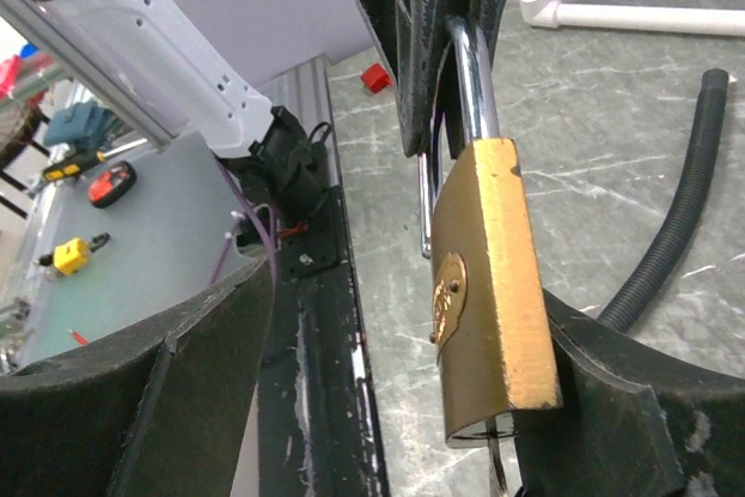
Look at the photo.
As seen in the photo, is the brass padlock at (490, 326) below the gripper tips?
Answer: Yes.
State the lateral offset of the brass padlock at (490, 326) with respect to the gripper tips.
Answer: Right by 2.2 centimetres.
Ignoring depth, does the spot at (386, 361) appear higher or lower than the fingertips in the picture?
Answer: Lower.
